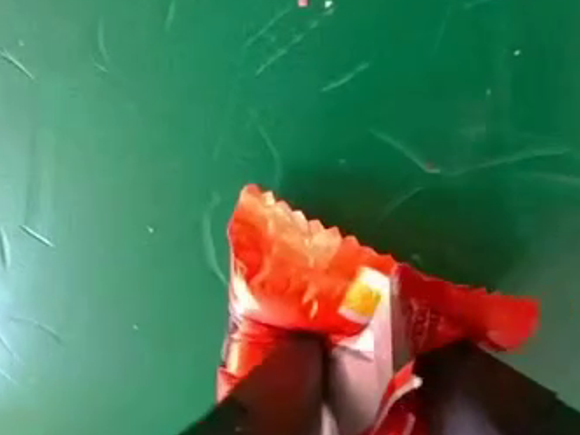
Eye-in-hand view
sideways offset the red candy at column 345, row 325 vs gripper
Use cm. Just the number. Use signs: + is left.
0.7
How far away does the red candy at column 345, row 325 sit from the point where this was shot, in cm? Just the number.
8.9
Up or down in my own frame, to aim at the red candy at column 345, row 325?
up
